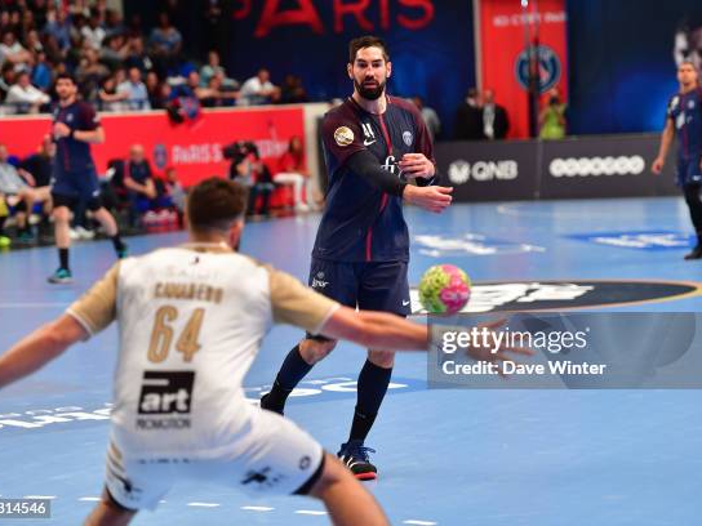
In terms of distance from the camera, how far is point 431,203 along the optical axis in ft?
21.4

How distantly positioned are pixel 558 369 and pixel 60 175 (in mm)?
8280

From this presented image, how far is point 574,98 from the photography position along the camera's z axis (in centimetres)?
3101

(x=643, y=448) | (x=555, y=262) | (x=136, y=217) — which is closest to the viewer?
(x=643, y=448)

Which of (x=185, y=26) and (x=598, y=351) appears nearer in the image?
(x=598, y=351)

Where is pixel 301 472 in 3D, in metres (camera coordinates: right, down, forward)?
(-0.16, 0.67, 4.44)

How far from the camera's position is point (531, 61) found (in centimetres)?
2900

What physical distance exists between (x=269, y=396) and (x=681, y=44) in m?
24.2

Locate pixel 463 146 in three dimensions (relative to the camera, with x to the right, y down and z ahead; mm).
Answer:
(2139, -2212, 26195)

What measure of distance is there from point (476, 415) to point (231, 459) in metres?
4.02

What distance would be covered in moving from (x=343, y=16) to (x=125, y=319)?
28635 millimetres

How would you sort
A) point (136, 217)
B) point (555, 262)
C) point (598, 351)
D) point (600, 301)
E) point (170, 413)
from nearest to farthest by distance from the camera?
point (170, 413) → point (598, 351) → point (600, 301) → point (555, 262) → point (136, 217)

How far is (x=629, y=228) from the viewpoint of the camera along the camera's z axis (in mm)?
19454

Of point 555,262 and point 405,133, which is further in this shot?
point 555,262

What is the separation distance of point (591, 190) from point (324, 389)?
1710 cm

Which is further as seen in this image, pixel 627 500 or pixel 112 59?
pixel 112 59

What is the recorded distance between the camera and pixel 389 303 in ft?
24.0

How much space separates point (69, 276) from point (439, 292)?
402 inches

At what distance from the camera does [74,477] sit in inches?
276

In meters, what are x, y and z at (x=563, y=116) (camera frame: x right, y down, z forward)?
(4.54, -3.13, 29.56)

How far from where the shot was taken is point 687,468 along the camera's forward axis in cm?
678

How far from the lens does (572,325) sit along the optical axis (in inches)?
430

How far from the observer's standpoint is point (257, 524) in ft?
19.9
